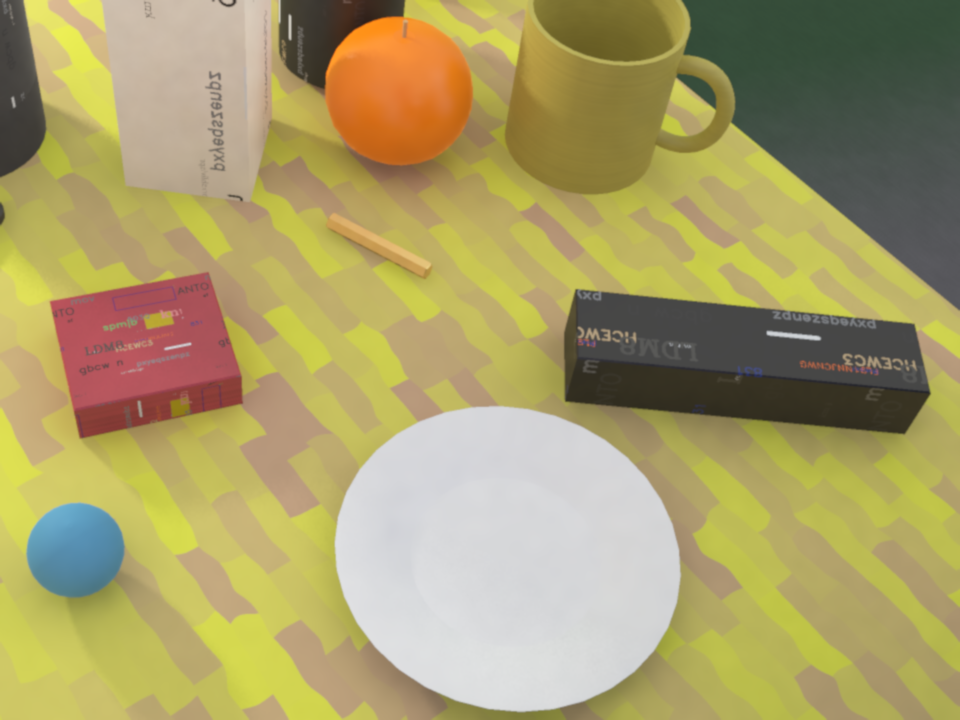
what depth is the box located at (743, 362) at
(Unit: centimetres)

64 centimeters

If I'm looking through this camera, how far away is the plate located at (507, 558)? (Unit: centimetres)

59 centimeters

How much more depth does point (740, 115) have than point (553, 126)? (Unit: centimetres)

146 centimeters

